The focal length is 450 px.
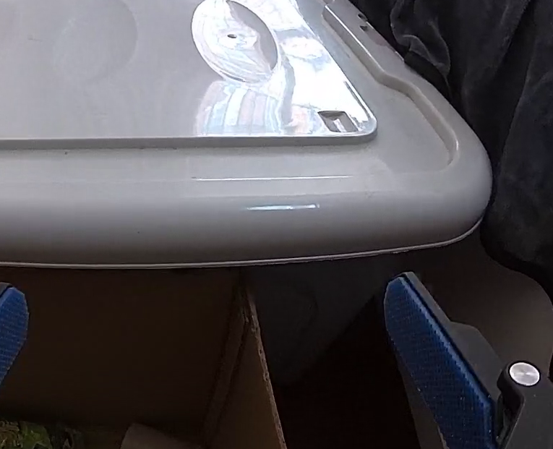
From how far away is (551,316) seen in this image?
10.86 inches

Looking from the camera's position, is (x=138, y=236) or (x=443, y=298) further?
(x=443, y=298)

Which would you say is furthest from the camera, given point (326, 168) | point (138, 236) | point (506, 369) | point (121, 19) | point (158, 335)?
point (121, 19)

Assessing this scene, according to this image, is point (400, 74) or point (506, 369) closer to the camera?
point (506, 369)

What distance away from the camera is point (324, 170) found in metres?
0.24

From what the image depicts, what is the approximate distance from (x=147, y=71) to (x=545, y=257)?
29.6 centimetres

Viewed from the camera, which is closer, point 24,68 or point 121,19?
point 24,68

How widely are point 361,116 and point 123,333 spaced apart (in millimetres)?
212

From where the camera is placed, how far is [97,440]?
404mm

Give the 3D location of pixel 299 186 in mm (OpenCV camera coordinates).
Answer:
(12, -18, 221)

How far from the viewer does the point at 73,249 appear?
18.3cm

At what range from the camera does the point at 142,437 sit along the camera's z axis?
0.39 meters

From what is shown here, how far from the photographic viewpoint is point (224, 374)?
30.2 cm

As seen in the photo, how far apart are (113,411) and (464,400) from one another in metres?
0.39

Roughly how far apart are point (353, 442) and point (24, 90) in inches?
19.17

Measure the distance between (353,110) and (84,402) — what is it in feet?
1.11

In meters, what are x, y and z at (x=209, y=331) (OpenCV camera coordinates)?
(-0.042, 0.072, 0.287)

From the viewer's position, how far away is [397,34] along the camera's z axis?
0.37 meters

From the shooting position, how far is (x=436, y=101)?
313 mm

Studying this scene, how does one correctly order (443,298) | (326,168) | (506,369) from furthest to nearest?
1. (443,298)
2. (326,168)
3. (506,369)

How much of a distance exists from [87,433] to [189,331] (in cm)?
24.0

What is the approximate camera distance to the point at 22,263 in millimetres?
179

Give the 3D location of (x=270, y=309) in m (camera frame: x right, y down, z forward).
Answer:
(-0.003, 0.063, 0.327)
